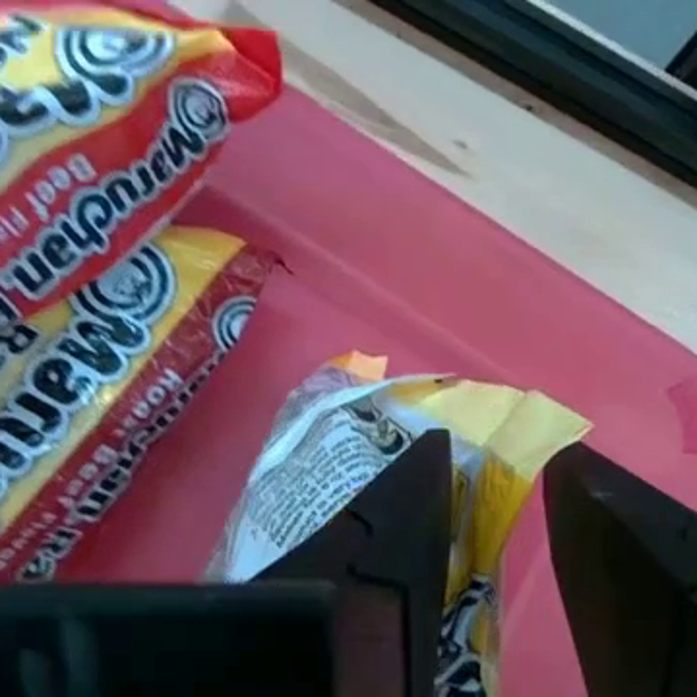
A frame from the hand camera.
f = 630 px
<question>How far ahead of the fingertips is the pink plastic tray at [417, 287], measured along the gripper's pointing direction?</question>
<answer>0.114 m or so.</answer>
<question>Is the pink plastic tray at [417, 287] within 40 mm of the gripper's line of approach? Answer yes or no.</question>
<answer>yes</answer>
